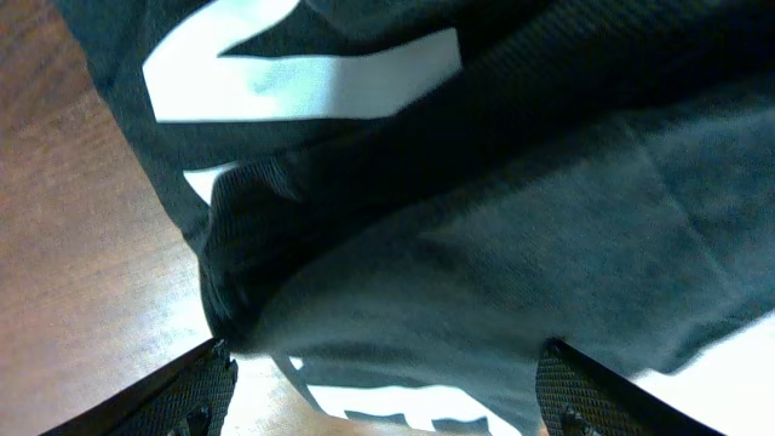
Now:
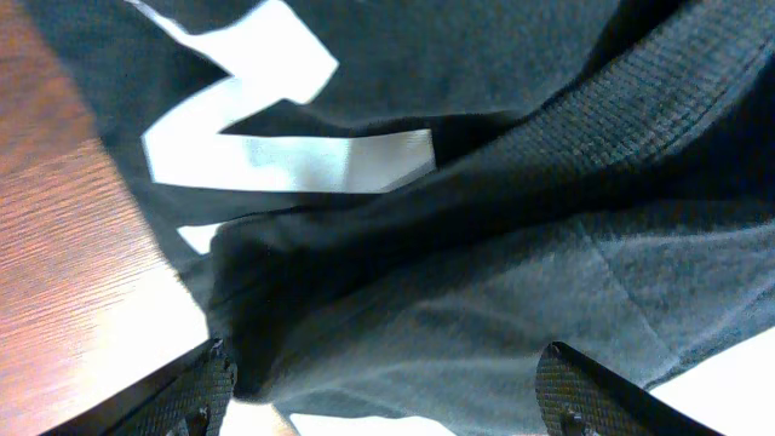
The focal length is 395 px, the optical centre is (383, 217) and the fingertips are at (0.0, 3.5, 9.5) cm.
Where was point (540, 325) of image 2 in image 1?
[567, 259]
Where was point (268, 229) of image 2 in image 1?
[274, 170]
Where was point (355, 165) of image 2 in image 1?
[370, 80]
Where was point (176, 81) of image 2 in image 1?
[174, 0]
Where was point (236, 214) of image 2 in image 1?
[242, 153]
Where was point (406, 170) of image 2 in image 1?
[429, 80]
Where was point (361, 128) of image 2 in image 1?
[377, 36]
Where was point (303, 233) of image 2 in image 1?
[312, 170]
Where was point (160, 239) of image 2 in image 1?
[163, 192]
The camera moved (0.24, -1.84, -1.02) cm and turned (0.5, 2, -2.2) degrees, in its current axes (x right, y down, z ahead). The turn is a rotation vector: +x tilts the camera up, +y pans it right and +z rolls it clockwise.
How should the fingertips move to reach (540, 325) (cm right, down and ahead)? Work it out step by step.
In image 1: (567, 259)
Lens distortion: small
Corrected for the turn = (567, 259) rotated by (-0.5, -2, 2.2) degrees = (549, 268)
Shift in y = 268 - 325 = -57 px
Pixels from centre = 268 - 217 = 51 px
Depth = (focal length * move down - pixels from centre * move ahead) / shift = (395 * (-1.84) - 51 * (-1.02)) / (-57) = (-726.8 - (-52.02)) / (-57) = -674.78 / (-57) = 11.8 cm
Right of the camera = (x - centre x) * depth / focal length = (540 - 383) * 11.8 / 395 = 4.7 cm
Down from the camera = (y - centre y) * depth / focal length = (325 - 217) * 11.8 / 395 = 3.2 cm
Offset = (right, down, depth) - fingertips = (4.7, 3.2, 11.8) - (0.0, 3.5, 9.5) = (4.7, -0.3, 2.3) cm
Would the fingertips close on that exact spot? no
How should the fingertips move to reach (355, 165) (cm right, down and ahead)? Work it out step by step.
In image 1: (370, 80)
Lens distortion: small
Corrected for the turn = (370, 80) rotated by (-0.5, -2, 2.2) degrees = (361, 83)
Shift in y = 83 - 165 = -82 px
Pixels from centre = 83 - 217 = -134 px
Depth = (focal length * move down - pixels from centre * move ahead) / shift = (395 * (-1.84) - (-134) * (-1.02)) / (-82) = (-726.8 - 136.68) / (-82) = -863.48 / (-82) = 10.5 cm
Right of the camera = (x - centre x) * depth / focal length = (355 - 383) * 10.5 / 395 = -0.7 cm
Down from the camera = (y - centre y) * depth / focal length = (165 - 217) * 10.5 / 395 = -1.4 cm
Offset = (right, down, depth) - fingertips = (-0.7, -1.4, 10.5) - (0.0, 3.5, 9.5) = (-0.7, -4.9, 1.0) cm
Would the fingertips close on that exact spot? no
